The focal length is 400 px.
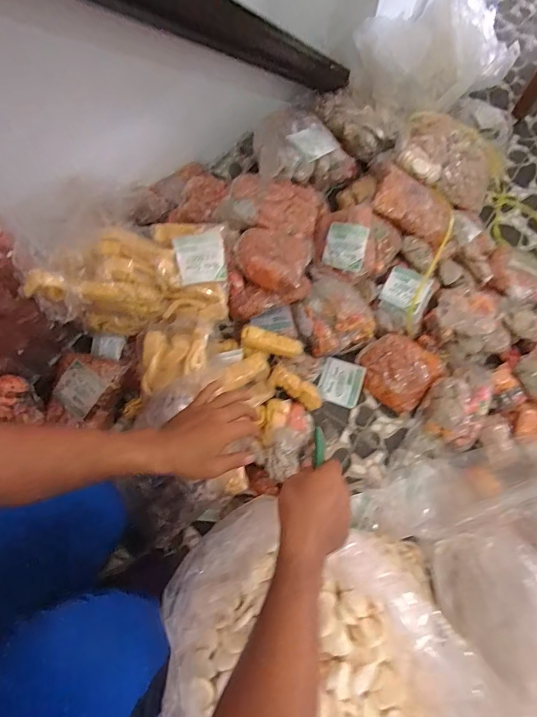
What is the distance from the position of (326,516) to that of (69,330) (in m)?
0.662

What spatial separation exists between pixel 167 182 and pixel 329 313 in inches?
21.16

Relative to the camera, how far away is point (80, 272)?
0.709 metres

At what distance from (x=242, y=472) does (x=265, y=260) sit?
43.3 cm

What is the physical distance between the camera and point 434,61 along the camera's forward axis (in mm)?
1070

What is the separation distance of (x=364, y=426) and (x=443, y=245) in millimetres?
445

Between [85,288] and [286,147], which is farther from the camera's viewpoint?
[286,147]

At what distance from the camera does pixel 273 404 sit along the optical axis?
861 millimetres

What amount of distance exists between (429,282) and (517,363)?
260 millimetres

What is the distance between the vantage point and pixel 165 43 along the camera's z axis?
0.730 meters

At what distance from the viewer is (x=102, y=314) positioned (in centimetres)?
77.2

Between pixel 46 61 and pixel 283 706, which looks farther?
pixel 46 61

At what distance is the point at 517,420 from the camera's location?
867 mm

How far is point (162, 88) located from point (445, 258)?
708mm

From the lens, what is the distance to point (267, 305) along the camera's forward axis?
0.880 metres

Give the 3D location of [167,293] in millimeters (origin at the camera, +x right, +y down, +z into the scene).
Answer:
(-188, -122, 755)

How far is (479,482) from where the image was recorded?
816mm

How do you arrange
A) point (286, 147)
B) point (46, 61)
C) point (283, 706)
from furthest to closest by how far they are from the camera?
point (286, 147)
point (46, 61)
point (283, 706)

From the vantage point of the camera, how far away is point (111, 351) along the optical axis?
0.849 meters

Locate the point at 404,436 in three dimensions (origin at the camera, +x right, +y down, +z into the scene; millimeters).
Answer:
(295, 169, 877)

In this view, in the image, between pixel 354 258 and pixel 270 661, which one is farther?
pixel 354 258

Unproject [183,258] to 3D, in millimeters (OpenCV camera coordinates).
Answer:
(-160, -189, 762)

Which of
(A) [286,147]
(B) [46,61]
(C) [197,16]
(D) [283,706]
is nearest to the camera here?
(D) [283,706]
